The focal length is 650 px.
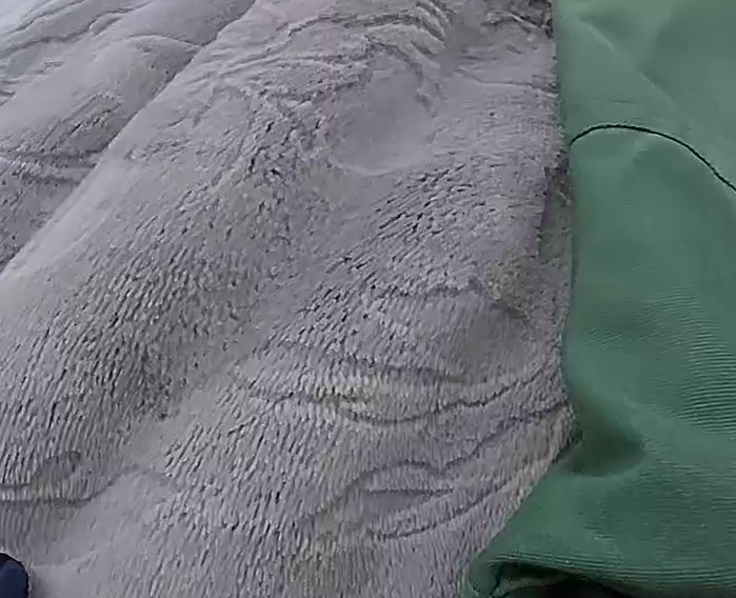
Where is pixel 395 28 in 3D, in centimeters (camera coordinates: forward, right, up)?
(16.2, 0.9, 7.2)

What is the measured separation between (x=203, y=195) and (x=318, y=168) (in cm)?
2.5

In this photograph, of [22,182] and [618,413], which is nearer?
[618,413]

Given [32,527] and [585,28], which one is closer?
[32,527]

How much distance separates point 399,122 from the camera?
0.150m

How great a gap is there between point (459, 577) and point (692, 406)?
0.159 ft

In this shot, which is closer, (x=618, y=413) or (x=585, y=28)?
(x=618, y=413)

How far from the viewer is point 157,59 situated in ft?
0.542

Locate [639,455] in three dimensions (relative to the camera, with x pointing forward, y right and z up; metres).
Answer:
(0.093, 0.043, -0.023)

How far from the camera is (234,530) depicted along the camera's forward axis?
0.099m

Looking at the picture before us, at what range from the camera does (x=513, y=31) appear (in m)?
0.183

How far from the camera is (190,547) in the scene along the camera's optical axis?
9.6 cm

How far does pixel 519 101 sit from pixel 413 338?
0.080 m

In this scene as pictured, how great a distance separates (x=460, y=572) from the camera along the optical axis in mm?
103

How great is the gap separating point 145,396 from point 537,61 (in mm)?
142

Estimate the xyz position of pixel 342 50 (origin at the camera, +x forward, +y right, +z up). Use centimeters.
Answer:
(15.4, -0.5, 6.2)

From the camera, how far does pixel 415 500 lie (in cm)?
10.8

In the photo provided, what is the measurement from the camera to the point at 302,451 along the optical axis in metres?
0.106

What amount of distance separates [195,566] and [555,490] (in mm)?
59

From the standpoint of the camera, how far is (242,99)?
14.4 centimetres

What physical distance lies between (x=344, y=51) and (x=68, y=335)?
3.76 inches
